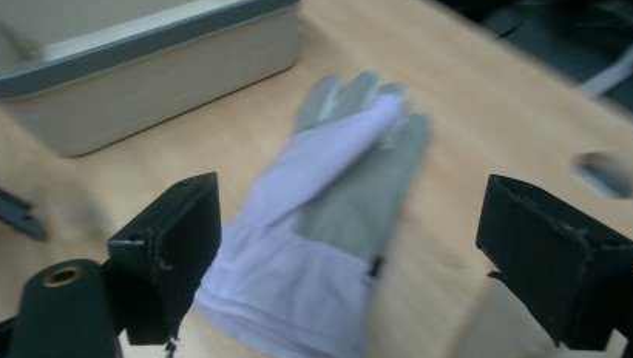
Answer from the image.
What distance separates the lavender-and-grey glove at [329, 239] from the camera?
[1] 216 millimetres
[2] 474 millimetres
1

Which is nearer in depth, pixel [90, 16] or pixel [81, 250]?
[1] pixel [81, 250]
[2] pixel [90, 16]
1

Okay, pixel [544, 56] versus pixel [107, 147]: which one's closer to the camera?
[1] pixel [107, 147]
[2] pixel [544, 56]
1

Which object lies further away from the lens, pixel [101, 119] or pixel [240, 64]?
[1] pixel [101, 119]
[2] pixel [240, 64]
2

Does the gap between the lens and pixel [190, 90] exceed 130 millimetres?
[1] No
[2] Yes
2

